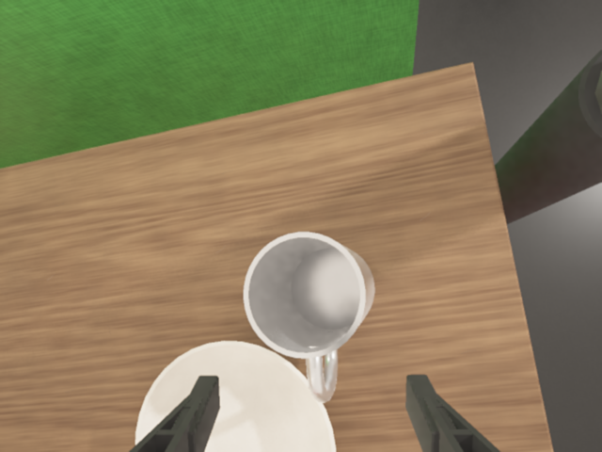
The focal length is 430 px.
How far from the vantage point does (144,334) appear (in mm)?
389

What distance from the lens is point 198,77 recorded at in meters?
0.775

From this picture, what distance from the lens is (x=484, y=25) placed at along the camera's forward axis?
1241 millimetres

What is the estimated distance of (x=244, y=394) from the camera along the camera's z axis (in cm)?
36.0

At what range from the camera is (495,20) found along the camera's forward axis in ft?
4.056

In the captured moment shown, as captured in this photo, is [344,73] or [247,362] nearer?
[247,362]

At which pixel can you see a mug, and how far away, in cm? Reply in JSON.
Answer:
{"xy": [308, 301], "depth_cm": 35.6}

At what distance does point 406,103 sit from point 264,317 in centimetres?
21.7

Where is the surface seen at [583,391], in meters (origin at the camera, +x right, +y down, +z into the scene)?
(0.720, 0.420, 1.086)

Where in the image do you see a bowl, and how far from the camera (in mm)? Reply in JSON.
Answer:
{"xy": [248, 400], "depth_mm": 358}

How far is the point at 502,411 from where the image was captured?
32.0 centimetres

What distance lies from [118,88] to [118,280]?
503mm

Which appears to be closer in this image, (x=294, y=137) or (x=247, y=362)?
(x=247, y=362)

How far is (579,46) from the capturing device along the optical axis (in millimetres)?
1179

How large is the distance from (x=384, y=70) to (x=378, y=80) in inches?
1.64

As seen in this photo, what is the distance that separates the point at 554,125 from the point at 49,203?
1.568 ft

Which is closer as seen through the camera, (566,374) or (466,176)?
(466,176)

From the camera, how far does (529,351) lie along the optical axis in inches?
12.63

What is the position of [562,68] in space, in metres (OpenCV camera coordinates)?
(0.726, -0.437, 1.182)
